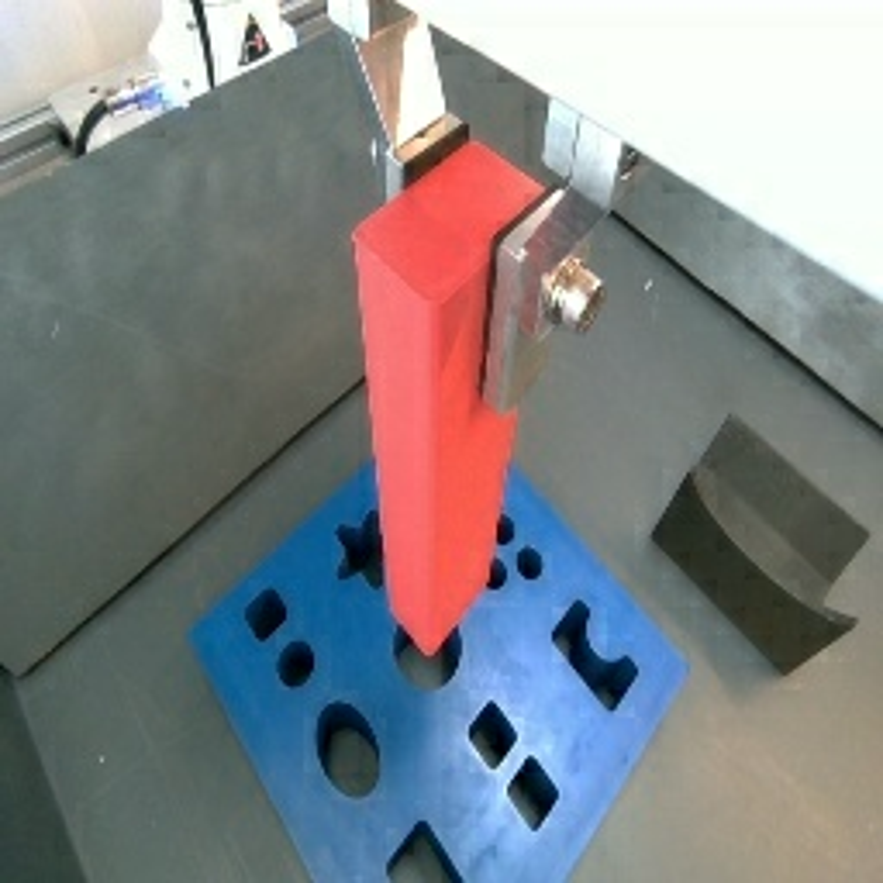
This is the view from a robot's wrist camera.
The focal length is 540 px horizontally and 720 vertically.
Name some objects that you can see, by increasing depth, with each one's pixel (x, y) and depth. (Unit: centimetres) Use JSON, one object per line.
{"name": "blue board with holes", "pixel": [501, 753], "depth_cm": 35.1}
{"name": "black curved block", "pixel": [743, 526], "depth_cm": 43.7}

